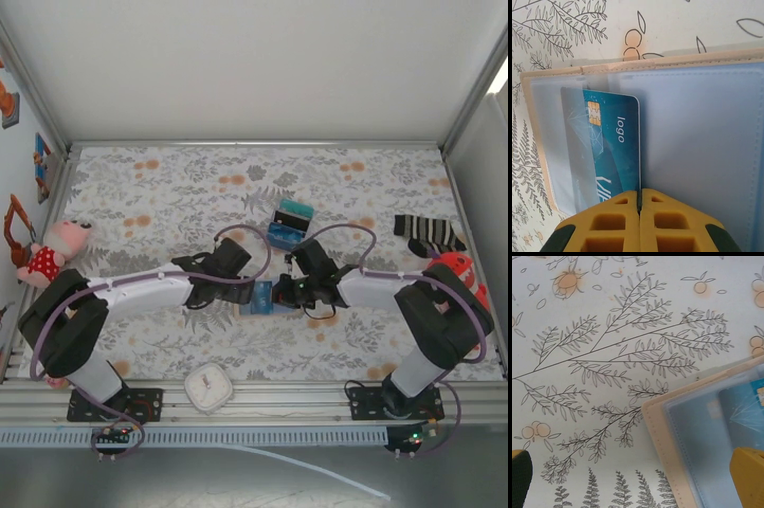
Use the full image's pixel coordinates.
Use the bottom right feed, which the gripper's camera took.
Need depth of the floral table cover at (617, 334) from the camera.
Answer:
Close to 13.8 centimetres.
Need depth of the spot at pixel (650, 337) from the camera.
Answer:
Close to 13.9 centimetres.
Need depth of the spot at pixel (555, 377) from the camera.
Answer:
Close to 13.5 centimetres.
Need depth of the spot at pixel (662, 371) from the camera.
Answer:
Close to 13.8 centimetres.
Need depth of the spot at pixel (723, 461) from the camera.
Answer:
Close to 13.5 centimetres.
